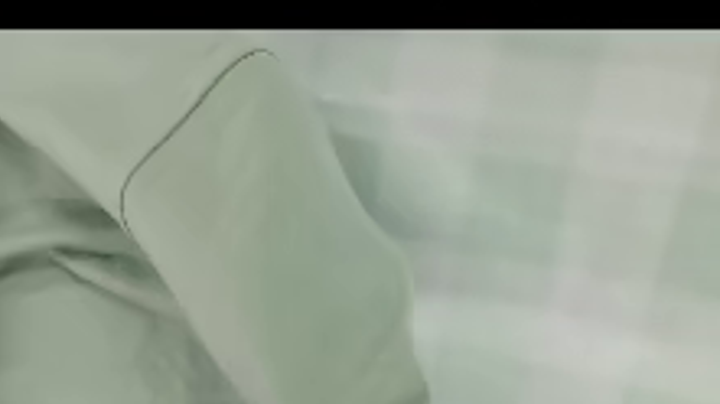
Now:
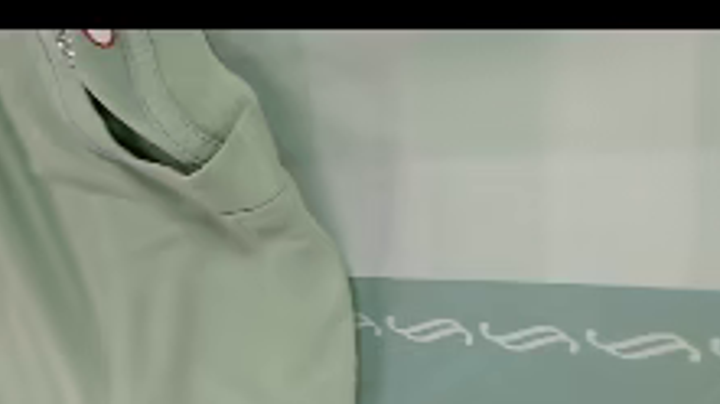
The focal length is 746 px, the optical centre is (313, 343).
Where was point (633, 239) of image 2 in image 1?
out of view
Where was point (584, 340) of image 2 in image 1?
out of view
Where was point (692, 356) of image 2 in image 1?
out of view
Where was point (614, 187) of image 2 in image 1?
out of view
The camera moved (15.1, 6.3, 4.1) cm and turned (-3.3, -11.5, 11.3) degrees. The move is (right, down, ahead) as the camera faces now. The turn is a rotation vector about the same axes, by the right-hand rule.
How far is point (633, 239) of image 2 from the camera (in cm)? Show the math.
In image 1: out of view, so can't triangulate
Depth by eye ~ 22.9 cm
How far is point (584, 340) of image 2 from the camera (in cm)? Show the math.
In image 1: out of view, so can't triangulate
Depth by eye ~ 24.7 cm
